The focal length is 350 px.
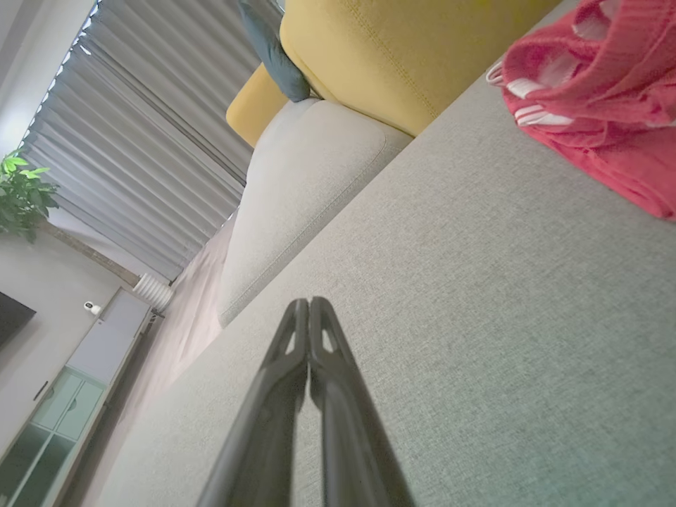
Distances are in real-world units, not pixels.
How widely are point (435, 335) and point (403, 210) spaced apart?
0.14 meters

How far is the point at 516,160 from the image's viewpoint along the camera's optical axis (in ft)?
0.86

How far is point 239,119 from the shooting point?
8.977 feet

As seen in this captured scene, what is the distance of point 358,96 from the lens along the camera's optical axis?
2.755 ft

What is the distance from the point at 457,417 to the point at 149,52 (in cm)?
402.0

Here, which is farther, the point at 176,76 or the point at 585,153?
the point at 176,76

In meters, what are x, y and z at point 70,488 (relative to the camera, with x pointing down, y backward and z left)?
(1.365, -1.739, 1.552)

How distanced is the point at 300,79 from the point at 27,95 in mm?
3153

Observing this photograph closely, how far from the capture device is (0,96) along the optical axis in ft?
9.77

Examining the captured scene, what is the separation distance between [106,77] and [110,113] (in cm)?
31.6

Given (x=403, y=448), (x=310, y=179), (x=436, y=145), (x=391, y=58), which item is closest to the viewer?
(x=403, y=448)

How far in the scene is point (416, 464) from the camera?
17.6 cm

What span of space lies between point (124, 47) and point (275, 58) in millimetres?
2416

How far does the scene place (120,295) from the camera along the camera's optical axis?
2.88 m

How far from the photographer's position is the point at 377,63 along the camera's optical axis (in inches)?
21.85

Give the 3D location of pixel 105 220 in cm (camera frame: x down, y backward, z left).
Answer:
(-37.6, -369.8, 261.3)

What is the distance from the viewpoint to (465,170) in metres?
0.30

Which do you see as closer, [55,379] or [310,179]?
[310,179]

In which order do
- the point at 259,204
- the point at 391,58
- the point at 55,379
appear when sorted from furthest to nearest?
the point at 55,379 > the point at 259,204 > the point at 391,58

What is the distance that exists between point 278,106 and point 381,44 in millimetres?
2359

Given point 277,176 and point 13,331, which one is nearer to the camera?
point 277,176

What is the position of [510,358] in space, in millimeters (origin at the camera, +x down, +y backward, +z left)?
(53, -177, -86)

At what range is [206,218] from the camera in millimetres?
3885
